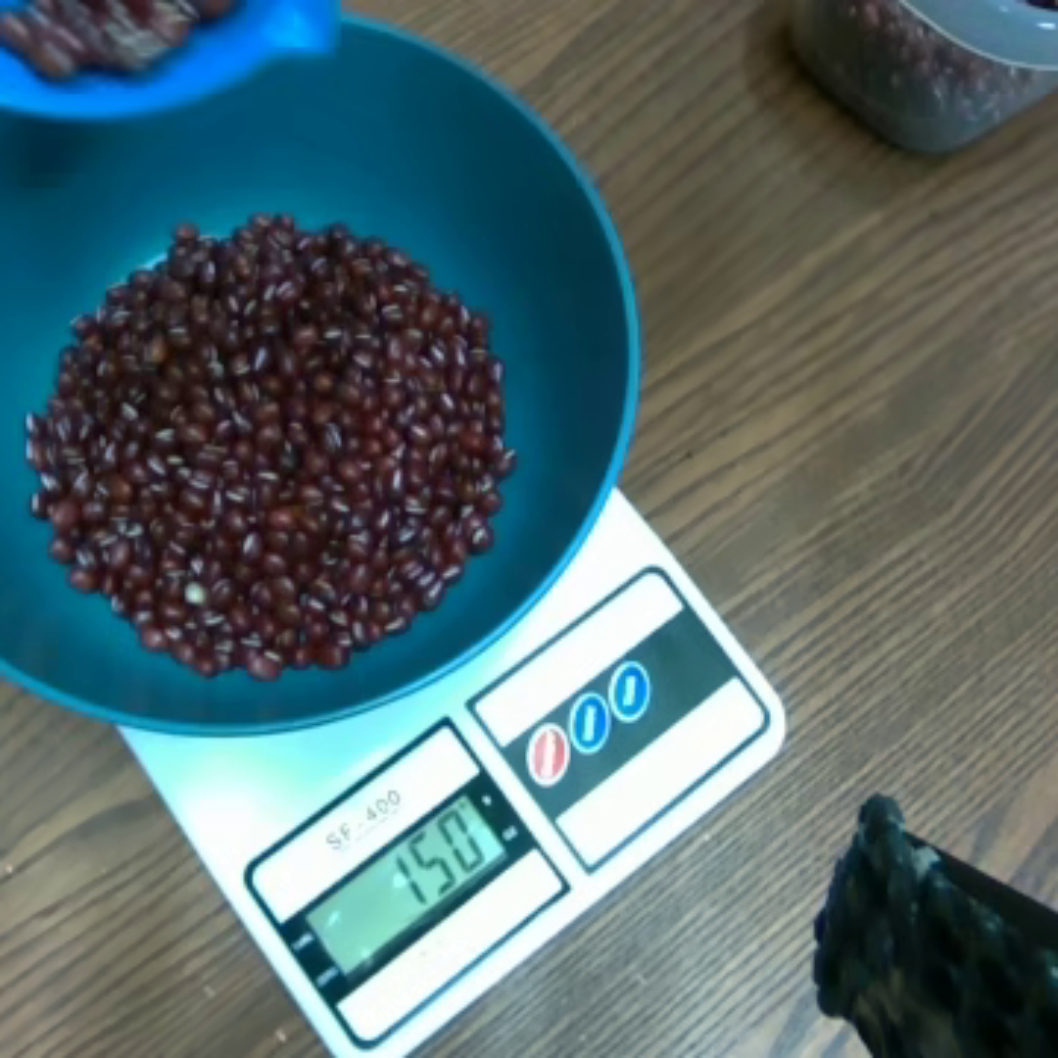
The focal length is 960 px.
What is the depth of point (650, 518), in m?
0.30
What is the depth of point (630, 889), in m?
0.27
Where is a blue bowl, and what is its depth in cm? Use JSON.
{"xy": [377, 142], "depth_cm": 24.9}
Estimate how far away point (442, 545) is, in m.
0.24
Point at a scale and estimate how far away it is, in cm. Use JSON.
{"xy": [409, 833], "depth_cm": 25.3}
